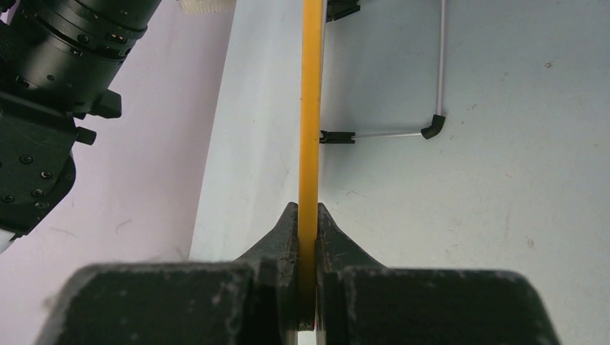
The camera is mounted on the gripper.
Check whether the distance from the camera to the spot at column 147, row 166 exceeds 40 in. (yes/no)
no

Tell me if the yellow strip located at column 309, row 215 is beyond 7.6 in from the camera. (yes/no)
no

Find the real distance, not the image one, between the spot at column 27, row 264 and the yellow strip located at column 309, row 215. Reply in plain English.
Roughly 26 in.

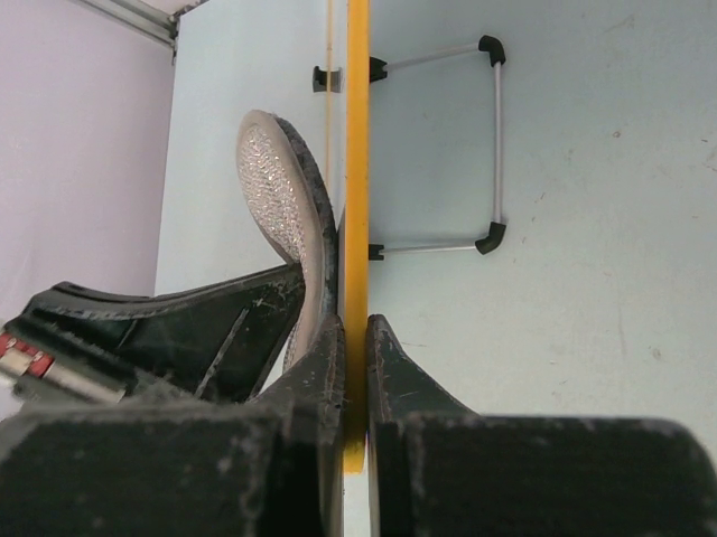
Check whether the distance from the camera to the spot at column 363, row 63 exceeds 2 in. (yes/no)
yes

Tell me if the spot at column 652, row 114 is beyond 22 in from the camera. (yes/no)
no

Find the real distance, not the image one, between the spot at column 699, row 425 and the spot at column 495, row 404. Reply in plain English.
Roughly 5 in.

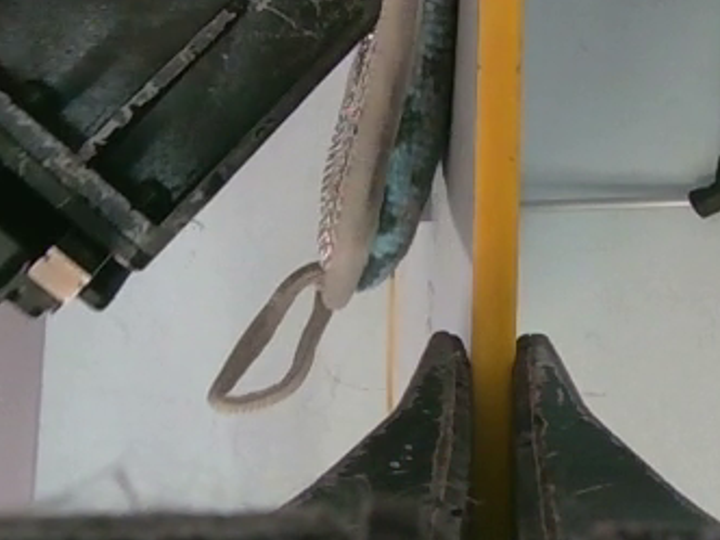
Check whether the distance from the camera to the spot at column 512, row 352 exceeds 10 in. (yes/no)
no

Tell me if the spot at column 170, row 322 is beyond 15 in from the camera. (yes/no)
yes

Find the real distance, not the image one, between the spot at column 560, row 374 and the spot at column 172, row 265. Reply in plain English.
Roughly 17 in.

